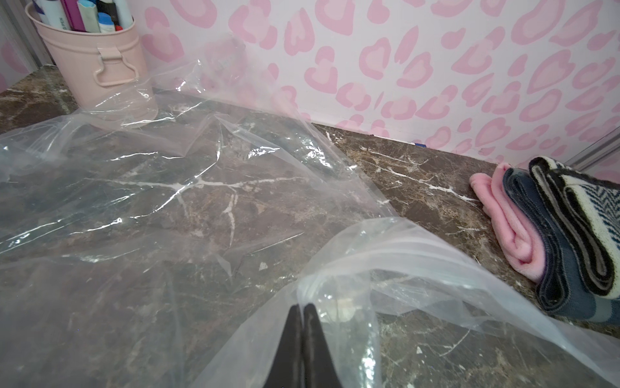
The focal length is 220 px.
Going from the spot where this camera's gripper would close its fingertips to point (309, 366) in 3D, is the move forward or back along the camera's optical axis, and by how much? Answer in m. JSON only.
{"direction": "back", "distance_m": 0.031}

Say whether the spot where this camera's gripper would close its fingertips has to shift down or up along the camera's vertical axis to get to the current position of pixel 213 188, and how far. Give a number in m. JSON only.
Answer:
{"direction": "up", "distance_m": 0.057}

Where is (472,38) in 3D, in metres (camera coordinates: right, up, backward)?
(0.293, 0.250, -0.373)

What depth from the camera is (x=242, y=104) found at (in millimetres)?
411

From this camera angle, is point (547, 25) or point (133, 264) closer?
point (133, 264)

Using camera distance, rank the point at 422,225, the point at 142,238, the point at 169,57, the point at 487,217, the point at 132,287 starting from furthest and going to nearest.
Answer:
the point at 487,217 > the point at 169,57 > the point at 422,225 > the point at 142,238 > the point at 132,287

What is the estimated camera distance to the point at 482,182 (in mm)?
425

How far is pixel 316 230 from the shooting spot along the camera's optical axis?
288 millimetres

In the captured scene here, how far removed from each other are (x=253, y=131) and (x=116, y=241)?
0.772 ft

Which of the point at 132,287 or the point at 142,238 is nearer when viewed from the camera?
the point at 132,287

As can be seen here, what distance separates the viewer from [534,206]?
34.1cm

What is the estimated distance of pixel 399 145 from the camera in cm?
47.3

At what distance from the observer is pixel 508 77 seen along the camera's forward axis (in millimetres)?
423

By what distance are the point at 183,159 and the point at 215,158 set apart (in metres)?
0.041

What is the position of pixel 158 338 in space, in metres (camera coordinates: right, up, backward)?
(-0.123, -0.115, -0.185)

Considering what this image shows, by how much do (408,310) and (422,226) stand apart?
137mm

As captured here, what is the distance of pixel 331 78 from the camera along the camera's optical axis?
41.2 cm

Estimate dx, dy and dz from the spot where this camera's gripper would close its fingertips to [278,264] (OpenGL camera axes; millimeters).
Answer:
(-28, -26, -153)

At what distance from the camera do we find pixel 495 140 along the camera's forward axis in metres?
0.529

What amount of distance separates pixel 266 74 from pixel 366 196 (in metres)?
0.276

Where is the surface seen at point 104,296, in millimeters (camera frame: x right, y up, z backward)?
(-176, -86, -191)

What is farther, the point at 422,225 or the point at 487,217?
the point at 487,217

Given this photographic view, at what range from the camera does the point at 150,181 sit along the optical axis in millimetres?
268

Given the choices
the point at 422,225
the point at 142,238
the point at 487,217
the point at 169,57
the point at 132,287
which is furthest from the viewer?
the point at 487,217

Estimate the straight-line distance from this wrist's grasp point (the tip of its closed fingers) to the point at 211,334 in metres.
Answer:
0.147

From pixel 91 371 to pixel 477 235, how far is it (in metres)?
0.503

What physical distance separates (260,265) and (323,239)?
0.286 ft
